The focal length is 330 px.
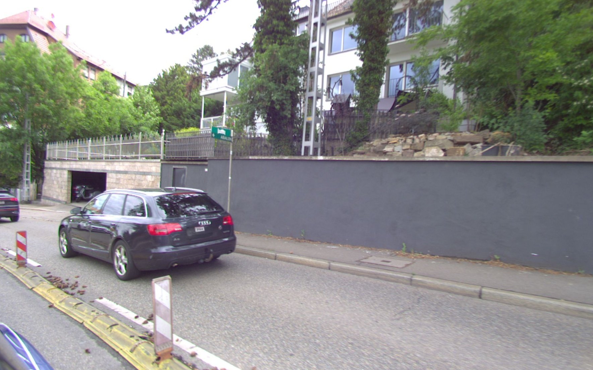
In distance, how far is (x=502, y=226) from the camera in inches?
215

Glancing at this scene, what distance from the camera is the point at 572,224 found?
4.90 metres

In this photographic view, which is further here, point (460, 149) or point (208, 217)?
point (460, 149)

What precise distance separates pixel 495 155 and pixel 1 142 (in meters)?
31.4

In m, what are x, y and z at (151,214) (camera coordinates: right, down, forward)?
(-2.12, 0.43, 4.81)

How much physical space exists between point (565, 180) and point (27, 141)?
31.3 metres

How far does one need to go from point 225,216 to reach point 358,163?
3.26 m

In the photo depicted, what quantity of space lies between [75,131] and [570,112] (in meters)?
33.1

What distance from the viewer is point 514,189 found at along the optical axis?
5.37m

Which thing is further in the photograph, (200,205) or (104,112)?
(104,112)

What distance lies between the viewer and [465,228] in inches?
228

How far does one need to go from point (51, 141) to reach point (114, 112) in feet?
20.5

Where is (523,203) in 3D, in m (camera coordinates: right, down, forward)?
(3.55, 0.29, 5.29)

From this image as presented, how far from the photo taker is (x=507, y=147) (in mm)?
5740

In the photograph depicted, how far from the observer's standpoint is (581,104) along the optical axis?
23.4 feet

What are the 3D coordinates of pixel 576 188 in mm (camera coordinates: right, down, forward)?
(4063, 51, 4907)

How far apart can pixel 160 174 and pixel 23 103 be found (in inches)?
723

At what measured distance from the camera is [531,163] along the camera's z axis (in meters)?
5.29

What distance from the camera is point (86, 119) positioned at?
93.2 ft

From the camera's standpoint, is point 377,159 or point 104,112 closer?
point 377,159

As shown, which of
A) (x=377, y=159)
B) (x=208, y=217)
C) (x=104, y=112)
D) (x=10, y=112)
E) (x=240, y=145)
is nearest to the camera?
(x=208, y=217)

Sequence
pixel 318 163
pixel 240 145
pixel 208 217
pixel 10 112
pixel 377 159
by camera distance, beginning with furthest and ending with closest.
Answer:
pixel 10 112
pixel 240 145
pixel 318 163
pixel 377 159
pixel 208 217

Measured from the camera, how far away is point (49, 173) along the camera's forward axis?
24275mm
